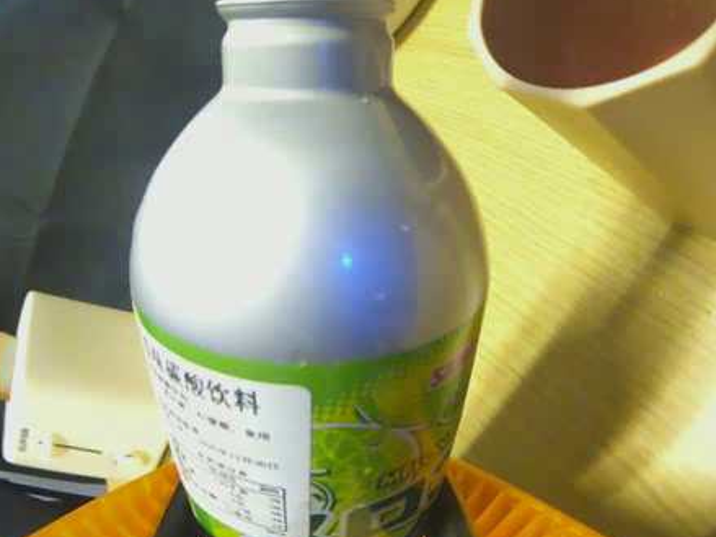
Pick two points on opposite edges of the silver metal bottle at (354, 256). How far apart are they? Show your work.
Physical size ≈ 5.6 cm
Opposite edges: (138, 312), (479, 224)
Apparent size = √((479 − 138)² + (312 − 224)²) = 352 px
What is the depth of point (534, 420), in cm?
14.9
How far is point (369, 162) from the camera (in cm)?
7.3
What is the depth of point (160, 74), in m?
0.60
